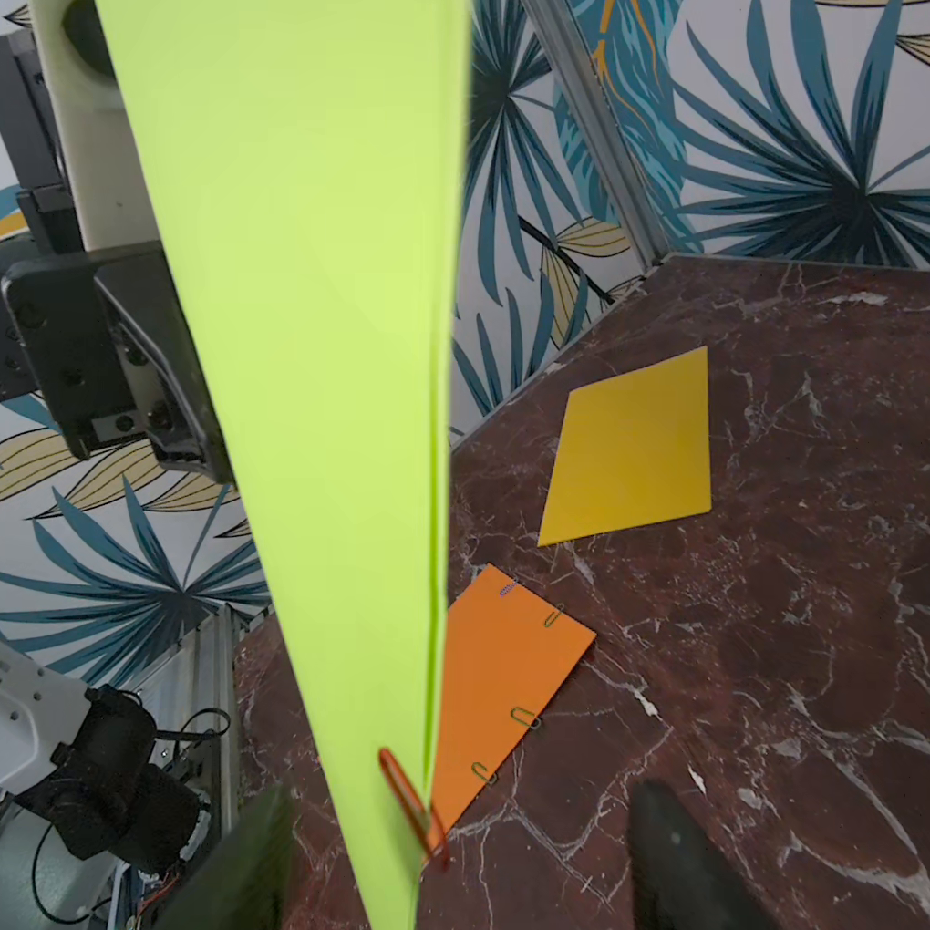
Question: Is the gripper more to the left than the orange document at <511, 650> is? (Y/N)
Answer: Y

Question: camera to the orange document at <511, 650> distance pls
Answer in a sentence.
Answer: The depth is 18.8 in.

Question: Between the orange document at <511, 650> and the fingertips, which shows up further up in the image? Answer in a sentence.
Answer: In the image, the orange document at <511, 650> appears further up.

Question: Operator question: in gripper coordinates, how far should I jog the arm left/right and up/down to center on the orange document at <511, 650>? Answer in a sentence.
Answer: Go 1.5 in right and 9.7 in down.

